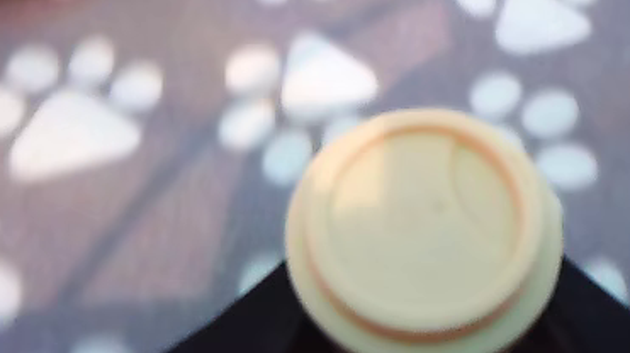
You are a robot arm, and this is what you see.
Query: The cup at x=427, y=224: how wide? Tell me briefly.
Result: The cup at x=427, y=224: about 3.4 centimetres.
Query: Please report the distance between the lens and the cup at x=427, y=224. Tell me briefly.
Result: It's about 10.0 centimetres away.
